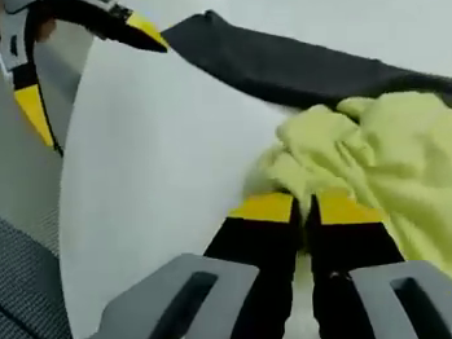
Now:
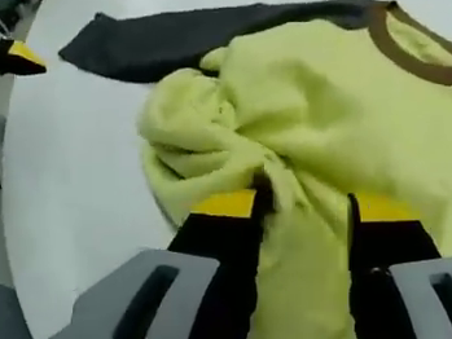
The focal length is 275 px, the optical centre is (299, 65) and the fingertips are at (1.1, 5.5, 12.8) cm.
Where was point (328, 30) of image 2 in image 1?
[436, 104]
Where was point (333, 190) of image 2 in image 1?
[420, 233]
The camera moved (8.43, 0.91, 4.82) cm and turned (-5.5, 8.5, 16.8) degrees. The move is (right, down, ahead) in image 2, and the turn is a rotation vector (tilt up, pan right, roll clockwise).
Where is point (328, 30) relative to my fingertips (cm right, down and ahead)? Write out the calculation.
Match in image 1: (436, 104)
Lens distortion: too large to triangulate
Depth by eye ~ 22.8 cm
Right of the camera = (x - centre x) * depth / focal length = (328 - 299) * 22.8 / 275 = 2.4 cm
Down from the camera = (y - centre y) * depth / focal length = (30 - 65) * 22.8 / 275 = -2.9 cm
From the fingertips = (right, down, depth) - fingertips = (2.4, -2.9, 22.8) - (1.1, 5.5, 12.8) = (1.3, -8.4, 10.0) cm
If I closed now, would that point be between the fingertips? no
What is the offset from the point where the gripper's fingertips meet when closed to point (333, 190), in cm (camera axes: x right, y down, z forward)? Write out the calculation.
Match in image 1: (420, 233)
Lens distortion: too large to triangulate
Depth by eye ~ 13.3 cm
Right of the camera ~ 1.8 cm
Down from the camera ~ 6.6 cm
From the fingertips = (right, down, depth) - fingertips = (1.8, 6.6, 13.3) - (1.1, 5.5, 12.8) = (0.7, 1.1, 0.5) cm
If I closed now, would that point be between the fingertips? maybe
